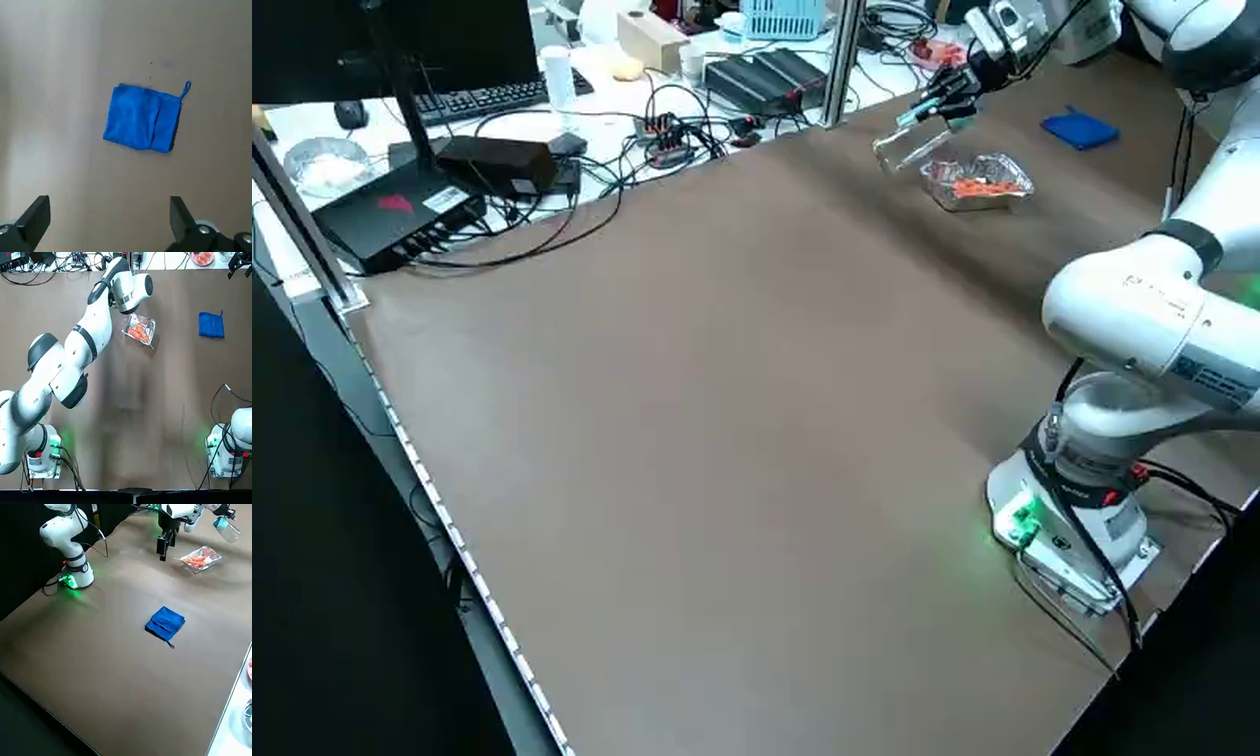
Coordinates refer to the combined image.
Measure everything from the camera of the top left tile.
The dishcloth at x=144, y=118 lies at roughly 497 millimeters from the camera.
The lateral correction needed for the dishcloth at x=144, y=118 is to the right.
